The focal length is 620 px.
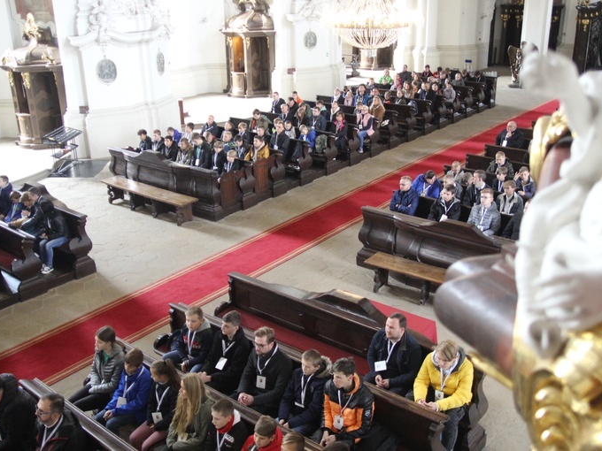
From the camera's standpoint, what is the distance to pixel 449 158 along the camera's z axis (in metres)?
14.2

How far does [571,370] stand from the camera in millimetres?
1068

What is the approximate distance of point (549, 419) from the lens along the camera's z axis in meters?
1.14

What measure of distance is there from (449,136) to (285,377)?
12135mm

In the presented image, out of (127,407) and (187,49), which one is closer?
(127,407)

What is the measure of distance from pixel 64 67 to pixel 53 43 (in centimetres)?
198

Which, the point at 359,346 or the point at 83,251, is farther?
the point at 83,251

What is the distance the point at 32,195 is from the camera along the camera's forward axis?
8963 millimetres

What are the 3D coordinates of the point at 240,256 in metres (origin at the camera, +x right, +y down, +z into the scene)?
(-0.91, 0.46, 9.32)

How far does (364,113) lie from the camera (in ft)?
46.7

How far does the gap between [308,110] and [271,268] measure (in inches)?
259

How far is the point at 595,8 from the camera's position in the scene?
24.6 meters

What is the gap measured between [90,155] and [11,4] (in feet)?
16.4

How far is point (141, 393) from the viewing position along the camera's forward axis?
17.4 ft

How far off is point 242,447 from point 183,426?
51cm

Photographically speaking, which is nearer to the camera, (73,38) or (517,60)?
(73,38)

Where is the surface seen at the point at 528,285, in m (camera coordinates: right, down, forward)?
(0.40, 0.10, 1.09)

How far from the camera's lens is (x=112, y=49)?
1477 cm

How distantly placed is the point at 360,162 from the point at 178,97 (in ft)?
34.9

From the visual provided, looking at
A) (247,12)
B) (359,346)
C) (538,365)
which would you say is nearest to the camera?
(538,365)

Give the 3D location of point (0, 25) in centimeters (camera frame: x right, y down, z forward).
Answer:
(-793, -529, 1628)

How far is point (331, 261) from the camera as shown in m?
9.05

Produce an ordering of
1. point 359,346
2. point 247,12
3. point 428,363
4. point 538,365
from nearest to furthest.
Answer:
point 538,365 < point 428,363 < point 359,346 < point 247,12
